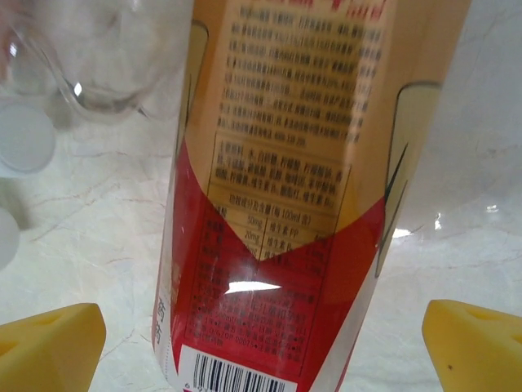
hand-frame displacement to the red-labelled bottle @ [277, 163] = 0.3 cm right; 4.8 cm up; 0.2 cm back
